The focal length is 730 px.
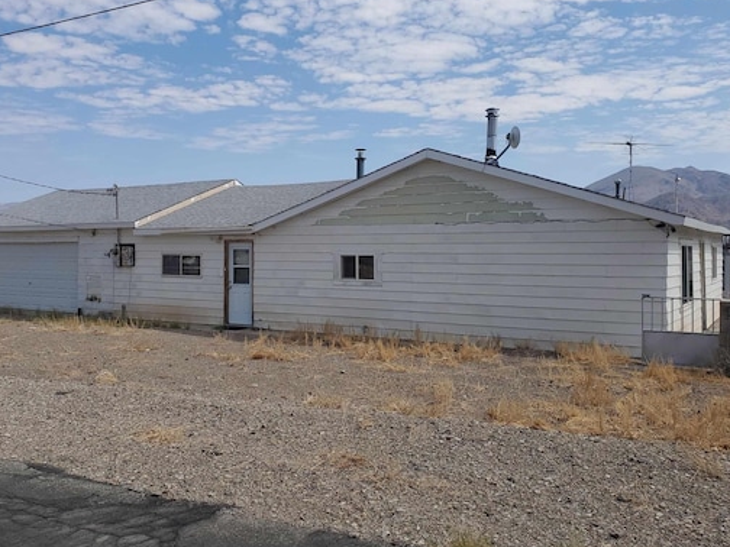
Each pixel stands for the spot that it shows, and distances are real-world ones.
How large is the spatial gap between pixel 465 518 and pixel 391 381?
583 cm

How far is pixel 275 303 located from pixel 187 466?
11.6 metres

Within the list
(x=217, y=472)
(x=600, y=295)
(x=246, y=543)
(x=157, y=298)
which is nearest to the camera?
(x=246, y=543)

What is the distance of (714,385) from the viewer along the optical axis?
35.3 ft

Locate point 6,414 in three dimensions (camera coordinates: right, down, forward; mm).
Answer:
(-4124, 1625, 8243)

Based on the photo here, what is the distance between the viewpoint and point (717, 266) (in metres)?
21.5

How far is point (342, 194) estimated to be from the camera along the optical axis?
53.6ft

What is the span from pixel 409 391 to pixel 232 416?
114 inches

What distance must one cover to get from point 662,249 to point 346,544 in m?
10.4

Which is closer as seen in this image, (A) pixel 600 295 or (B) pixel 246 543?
(B) pixel 246 543

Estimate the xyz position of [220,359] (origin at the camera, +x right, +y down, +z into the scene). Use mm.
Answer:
(-2592, 1548, 13010)

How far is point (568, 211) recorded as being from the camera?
46.0ft

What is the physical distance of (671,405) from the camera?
8.67m

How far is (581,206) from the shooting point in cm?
1389

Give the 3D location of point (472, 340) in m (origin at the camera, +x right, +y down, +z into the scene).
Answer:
(2.19, 1.37, 14.93)

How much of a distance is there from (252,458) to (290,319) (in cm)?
1106

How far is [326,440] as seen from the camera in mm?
7107

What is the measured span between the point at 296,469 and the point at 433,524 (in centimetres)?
159

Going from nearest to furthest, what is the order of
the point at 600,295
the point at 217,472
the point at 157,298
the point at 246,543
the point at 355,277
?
the point at 246,543 < the point at 217,472 < the point at 600,295 < the point at 355,277 < the point at 157,298

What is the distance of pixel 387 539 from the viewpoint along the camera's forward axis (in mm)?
4752

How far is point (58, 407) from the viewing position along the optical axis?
860 cm

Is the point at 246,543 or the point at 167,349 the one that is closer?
the point at 246,543
